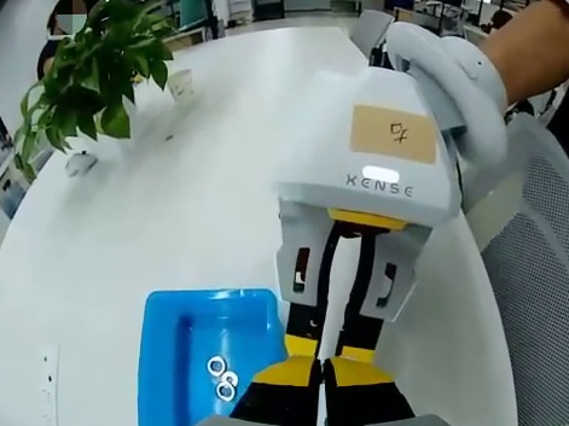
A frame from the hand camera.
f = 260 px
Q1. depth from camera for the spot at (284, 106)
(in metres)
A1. 0.489

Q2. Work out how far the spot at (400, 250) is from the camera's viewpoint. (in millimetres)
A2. 131

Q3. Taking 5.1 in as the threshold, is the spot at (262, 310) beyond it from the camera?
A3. Yes

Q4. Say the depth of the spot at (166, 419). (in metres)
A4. 0.154

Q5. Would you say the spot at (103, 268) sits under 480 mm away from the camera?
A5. Yes

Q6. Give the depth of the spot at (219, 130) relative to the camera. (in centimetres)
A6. 45.9

